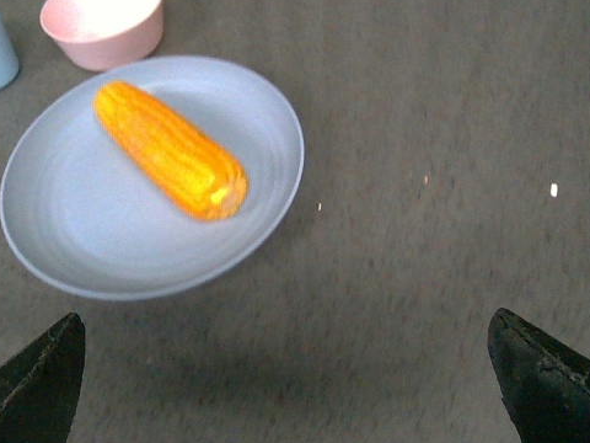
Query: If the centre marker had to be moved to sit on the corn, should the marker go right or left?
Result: left
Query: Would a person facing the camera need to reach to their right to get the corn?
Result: yes
